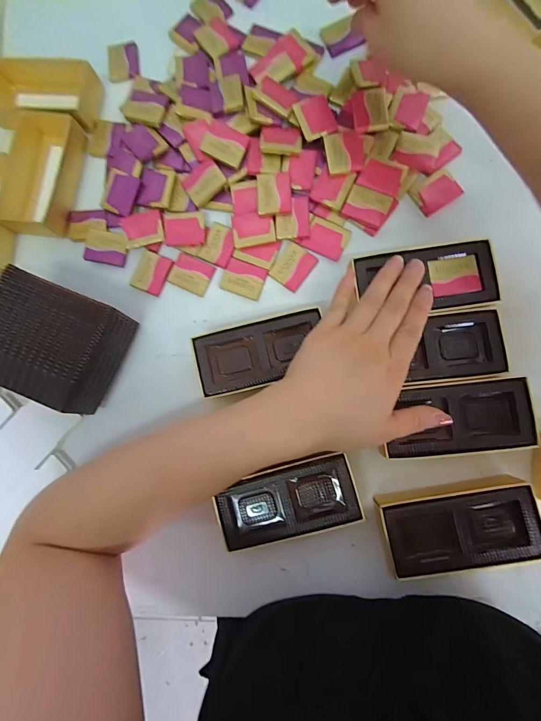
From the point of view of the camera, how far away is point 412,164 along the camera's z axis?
308 mm

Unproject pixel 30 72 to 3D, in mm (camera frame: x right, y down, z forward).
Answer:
(-271, -326, 368)

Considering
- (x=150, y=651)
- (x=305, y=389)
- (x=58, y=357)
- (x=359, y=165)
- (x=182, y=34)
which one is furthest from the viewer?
(x=150, y=651)

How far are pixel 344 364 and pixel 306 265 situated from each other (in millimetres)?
123

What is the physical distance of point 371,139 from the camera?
309mm

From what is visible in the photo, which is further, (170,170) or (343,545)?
(170,170)

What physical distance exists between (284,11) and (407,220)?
0.264 meters

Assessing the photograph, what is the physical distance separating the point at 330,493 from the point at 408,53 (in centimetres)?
33.0

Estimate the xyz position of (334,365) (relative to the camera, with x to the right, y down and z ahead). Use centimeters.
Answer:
(4.6, 0.4, 23.1)

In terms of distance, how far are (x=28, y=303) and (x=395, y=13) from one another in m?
0.346

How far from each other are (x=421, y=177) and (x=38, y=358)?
14.68 inches

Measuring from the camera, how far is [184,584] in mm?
294

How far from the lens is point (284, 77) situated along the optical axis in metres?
0.323

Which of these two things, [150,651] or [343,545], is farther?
[150,651]

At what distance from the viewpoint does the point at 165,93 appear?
33.4cm

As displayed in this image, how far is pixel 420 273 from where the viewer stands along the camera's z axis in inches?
10.44

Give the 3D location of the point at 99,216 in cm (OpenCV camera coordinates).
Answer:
(-17.5, -14.7, 33.2)

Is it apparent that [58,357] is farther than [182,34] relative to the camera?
No

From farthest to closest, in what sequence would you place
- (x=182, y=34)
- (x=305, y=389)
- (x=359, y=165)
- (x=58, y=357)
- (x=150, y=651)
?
(x=150, y=651), (x=182, y=34), (x=359, y=165), (x=58, y=357), (x=305, y=389)

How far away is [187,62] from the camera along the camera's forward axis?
335 millimetres

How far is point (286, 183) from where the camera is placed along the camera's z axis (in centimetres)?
30.9

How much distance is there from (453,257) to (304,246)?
12.9 cm

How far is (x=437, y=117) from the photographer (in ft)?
1.016
